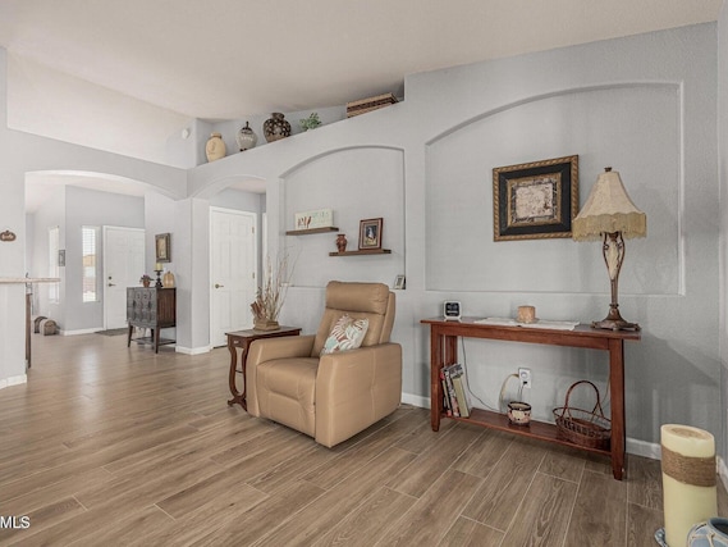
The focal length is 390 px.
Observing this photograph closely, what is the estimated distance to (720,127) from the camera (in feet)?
7.53

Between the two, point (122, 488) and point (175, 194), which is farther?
point (175, 194)

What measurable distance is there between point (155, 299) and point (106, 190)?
13.0ft

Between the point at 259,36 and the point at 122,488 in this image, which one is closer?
the point at 122,488

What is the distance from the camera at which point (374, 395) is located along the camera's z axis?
2.77 m

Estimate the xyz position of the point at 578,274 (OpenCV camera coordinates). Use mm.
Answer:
(1490, 9, 2786)

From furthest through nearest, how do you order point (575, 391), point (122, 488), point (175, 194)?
point (175, 194) > point (575, 391) > point (122, 488)

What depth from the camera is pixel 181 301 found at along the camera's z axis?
219 inches

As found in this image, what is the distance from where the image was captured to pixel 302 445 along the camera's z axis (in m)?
2.57

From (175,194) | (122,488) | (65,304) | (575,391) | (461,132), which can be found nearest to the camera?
(122,488)

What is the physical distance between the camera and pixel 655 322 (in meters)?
2.49

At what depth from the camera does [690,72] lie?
244cm

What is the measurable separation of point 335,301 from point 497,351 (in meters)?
1.33

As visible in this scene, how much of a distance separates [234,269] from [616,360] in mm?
5311

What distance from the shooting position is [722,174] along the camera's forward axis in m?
2.28

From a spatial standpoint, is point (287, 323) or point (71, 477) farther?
point (287, 323)

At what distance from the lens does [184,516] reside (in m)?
1.78

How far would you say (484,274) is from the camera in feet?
10.4

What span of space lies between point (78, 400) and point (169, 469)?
6.01 feet

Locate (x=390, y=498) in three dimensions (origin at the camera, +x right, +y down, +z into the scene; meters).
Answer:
(0.13, 1.13, 1.98)

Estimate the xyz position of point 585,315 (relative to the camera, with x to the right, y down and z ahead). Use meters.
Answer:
(1.49, 0.29, 2.71)

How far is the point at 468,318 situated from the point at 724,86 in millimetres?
1965

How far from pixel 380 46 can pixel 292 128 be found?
69.9 inches
